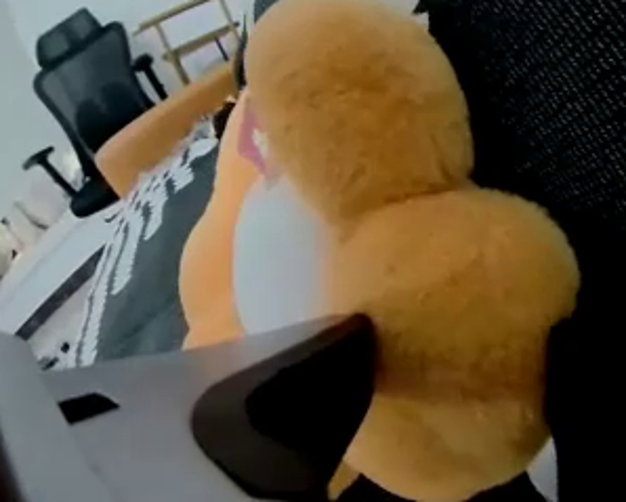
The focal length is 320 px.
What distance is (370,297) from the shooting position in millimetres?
105

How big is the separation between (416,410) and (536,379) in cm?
4.2

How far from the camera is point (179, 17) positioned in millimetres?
1447

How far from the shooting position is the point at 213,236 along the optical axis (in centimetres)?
26.2

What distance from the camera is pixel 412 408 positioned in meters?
0.108

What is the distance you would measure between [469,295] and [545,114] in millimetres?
59

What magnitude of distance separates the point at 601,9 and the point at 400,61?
0.210ft

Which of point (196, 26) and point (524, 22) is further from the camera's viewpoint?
point (196, 26)

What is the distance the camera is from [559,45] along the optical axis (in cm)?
5.2

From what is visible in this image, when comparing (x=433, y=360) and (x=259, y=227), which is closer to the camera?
(x=433, y=360)

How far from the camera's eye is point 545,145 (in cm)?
7.3

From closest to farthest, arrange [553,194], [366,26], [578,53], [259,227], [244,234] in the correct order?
[578,53] < [553,194] < [366,26] < [259,227] < [244,234]

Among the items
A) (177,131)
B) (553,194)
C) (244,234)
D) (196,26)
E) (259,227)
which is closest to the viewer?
(553,194)

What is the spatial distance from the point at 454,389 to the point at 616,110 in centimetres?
9.6

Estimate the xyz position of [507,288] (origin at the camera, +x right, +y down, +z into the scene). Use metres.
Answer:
(0.053, 0.013, 0.081)

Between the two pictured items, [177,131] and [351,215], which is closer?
[351,215]

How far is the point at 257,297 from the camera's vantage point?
0.621 ft

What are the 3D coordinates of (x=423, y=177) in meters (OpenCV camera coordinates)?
(0.033, -0.022, 0.094)

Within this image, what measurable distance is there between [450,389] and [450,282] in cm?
3.7

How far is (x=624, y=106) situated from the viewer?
4.3 cm

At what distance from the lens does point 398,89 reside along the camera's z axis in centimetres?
9.3

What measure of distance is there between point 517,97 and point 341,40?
0.064 meters

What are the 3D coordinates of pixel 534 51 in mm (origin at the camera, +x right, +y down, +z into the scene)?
(57, -54, 61)
